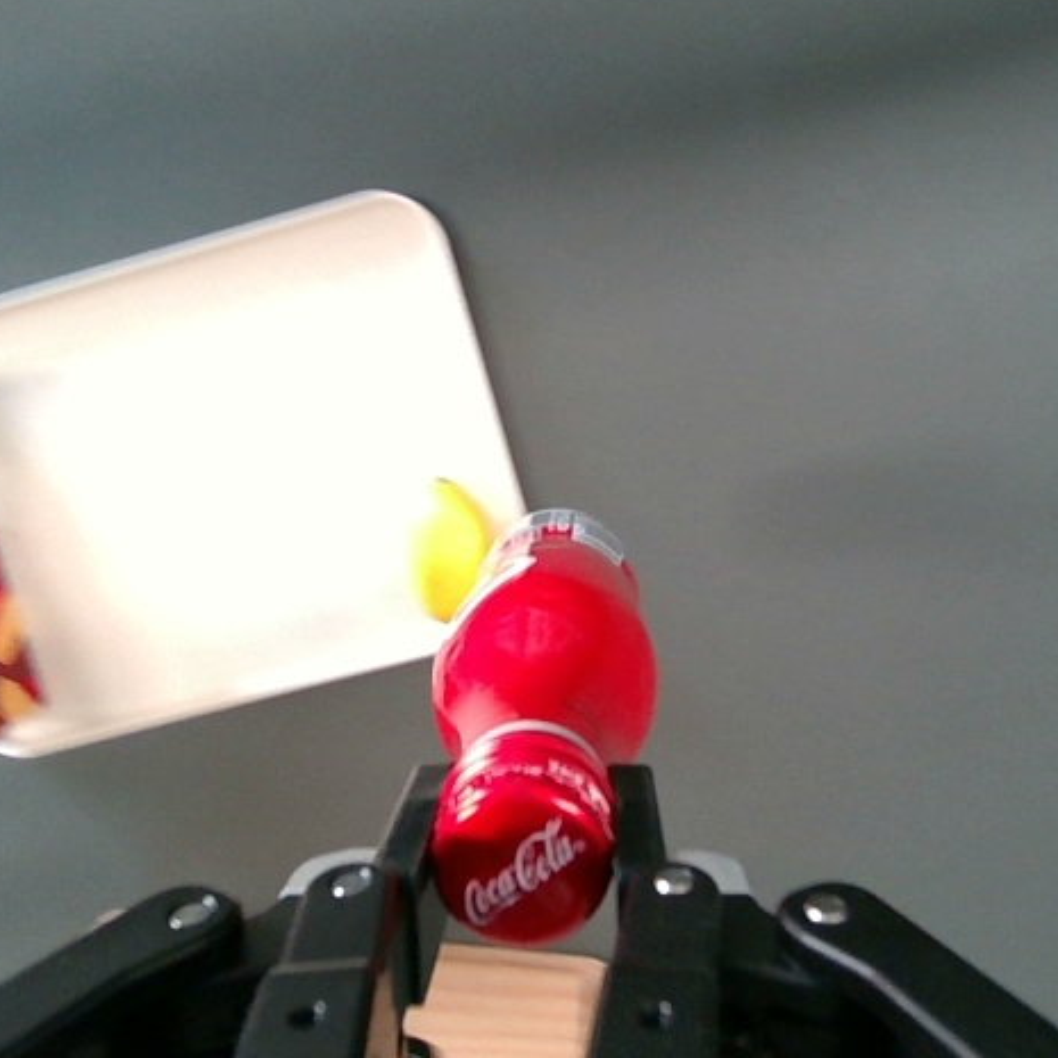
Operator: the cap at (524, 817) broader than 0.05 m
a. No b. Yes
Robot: a. No
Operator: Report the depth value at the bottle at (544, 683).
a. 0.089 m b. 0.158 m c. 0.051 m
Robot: b. 0.158 m
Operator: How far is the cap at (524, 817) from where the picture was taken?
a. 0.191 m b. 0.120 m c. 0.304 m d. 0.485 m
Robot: b. 0.120 m
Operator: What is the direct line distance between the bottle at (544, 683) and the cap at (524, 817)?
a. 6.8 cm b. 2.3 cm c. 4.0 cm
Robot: c. 4.0 cm
